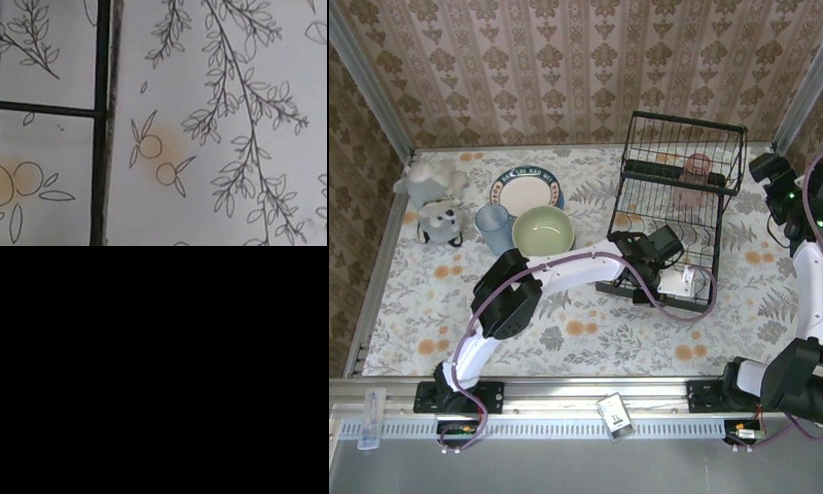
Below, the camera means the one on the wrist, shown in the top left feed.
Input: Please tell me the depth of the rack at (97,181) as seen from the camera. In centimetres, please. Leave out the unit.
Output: 14.2
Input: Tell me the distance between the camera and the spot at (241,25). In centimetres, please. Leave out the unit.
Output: 14.9
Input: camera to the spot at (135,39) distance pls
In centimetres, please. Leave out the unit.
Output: 14.6
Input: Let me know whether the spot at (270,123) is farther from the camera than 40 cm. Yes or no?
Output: no
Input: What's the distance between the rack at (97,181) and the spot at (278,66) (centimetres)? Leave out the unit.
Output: 6.1
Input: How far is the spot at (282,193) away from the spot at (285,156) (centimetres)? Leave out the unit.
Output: 1.1
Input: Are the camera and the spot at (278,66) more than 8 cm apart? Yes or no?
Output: yes
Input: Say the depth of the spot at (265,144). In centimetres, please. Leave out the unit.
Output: 14.7
